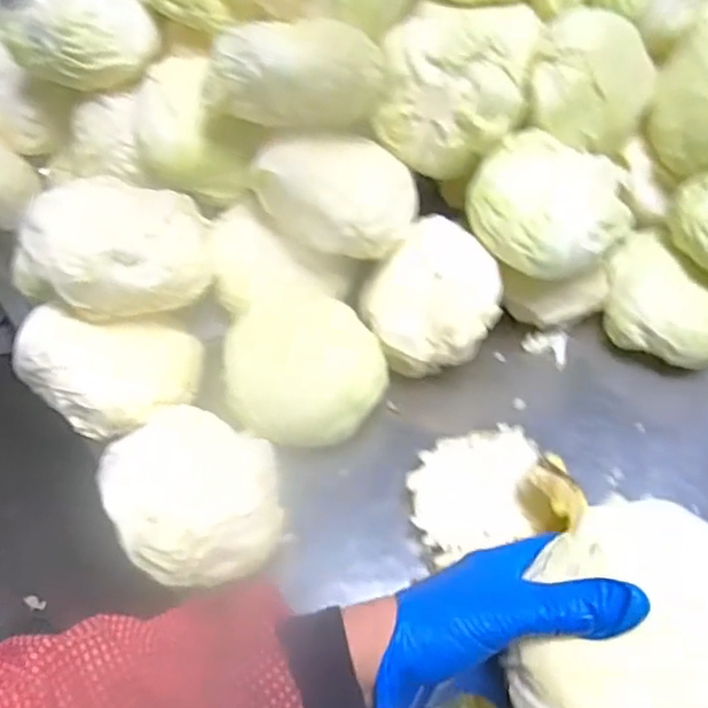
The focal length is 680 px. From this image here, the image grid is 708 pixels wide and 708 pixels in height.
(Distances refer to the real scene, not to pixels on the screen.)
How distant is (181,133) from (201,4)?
5.30 inches

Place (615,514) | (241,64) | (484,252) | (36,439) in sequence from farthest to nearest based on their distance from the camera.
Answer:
(36,439) > (484,252) > (241,64) > (615,514)

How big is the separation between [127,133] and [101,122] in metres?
0.029

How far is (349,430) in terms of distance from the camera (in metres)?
0.628

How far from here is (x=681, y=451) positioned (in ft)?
2.117

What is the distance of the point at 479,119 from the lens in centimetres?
62.7

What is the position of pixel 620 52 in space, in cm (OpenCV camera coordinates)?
(25.1, -28.5, 63.6)

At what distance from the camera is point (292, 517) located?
1.987 ft

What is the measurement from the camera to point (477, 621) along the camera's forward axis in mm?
309

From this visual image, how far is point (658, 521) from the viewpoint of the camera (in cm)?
32.4

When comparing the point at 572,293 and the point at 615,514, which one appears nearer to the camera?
the point at 615,514

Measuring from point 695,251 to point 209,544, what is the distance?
0.505m

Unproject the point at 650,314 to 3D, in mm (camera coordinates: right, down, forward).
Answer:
(292, -39, 669)

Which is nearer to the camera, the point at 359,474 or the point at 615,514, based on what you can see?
the point at 615,514

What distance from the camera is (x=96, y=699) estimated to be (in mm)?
290

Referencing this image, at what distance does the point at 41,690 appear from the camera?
0.944 feet

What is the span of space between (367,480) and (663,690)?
0.363 metres

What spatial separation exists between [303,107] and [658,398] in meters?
0.447

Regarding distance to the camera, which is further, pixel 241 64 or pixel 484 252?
pixel 484 252

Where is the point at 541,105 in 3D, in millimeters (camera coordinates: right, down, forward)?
(182, -241, 657)

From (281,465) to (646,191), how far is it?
463 millimetres

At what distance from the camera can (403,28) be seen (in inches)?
24.23

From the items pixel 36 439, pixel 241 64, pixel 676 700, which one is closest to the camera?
pixel 676 700
